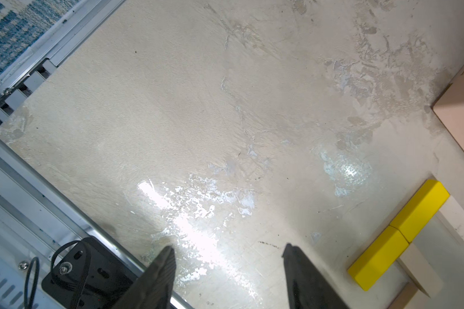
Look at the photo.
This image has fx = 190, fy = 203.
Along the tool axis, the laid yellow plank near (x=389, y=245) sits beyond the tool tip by 0.120 metres.
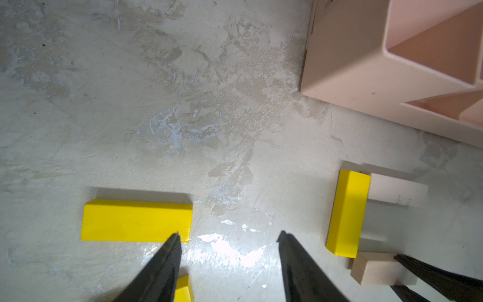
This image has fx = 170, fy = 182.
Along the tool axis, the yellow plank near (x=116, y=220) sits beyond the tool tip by 0.043 metres.
